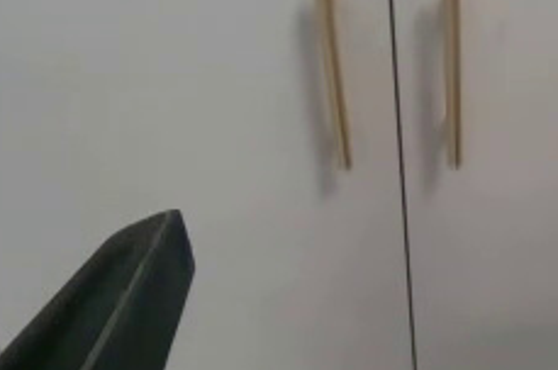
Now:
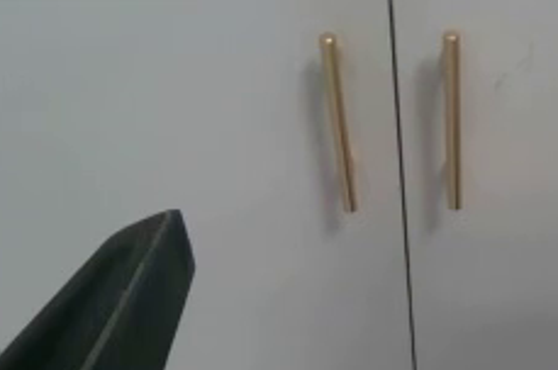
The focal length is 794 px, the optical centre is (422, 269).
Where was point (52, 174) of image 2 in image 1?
[35, 129]
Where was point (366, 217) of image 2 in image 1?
[362, 177]
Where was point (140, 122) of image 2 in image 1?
[125, 73]
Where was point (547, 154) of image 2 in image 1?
[551, 108]
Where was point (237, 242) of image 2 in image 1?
[228, 204]
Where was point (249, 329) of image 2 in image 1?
[242, 299]
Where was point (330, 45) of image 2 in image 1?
out of view
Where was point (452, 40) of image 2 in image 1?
out of view
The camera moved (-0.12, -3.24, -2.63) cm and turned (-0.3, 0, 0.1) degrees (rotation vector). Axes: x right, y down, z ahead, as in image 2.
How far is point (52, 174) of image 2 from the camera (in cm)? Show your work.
Match in image 1: (35, 129)
Lens distortion: small
Without the rotation = (35, 129) rotated by (0.3, 0, -0.1) degrees = (34, 125)
Disparity in y = 125 - 174 = -49 px
Pixels from centre = 125 - 269 = -144 px
Depth = (focal length * move down - pixels from centre * move ahead) / disparity = (794 * (-3.24) - (-144) * (-2.63)) / (-49) = (-2572.56 - 378.72) / (-49) = -2951.28 / (-49) = 60.2 cm
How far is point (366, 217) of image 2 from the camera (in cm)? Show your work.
Match in image 1: (362, 177)
Lens distortion: small
Without the rotation = (362, 177) rotated by (0.3, 0, -0.1) degrees = (362, 173)
Disparity in y = 173 - 217 = -44 px
Pixels from centre = 173 - 269 = -96 px
Depth = (focal length * move down - pixels from centre * move ahead) / disparity = (794 * (-3.24) - (-96) * (-2.63)) / (-44) = (-2572.56 - 252.48) / (-44) = -2825.04 / (-44) = 64.2 cm
